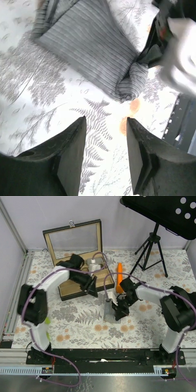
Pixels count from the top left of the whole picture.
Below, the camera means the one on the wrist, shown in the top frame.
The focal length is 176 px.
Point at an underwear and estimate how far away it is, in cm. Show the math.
Position in the image: (87, 45)
Opposite edges: (75, 70), (113, 18)
Size in pixels = sqrt((113 - 75)^2 + (70 - 18)^2) = 64 px
Actual size ≈ 10.1 cm
Depth = focal length * actual size / size in pixels = 176 * 10.1 / 64 = 27.8 cm
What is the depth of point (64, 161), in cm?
7.1
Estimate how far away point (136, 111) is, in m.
0.33
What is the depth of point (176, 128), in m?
0.42
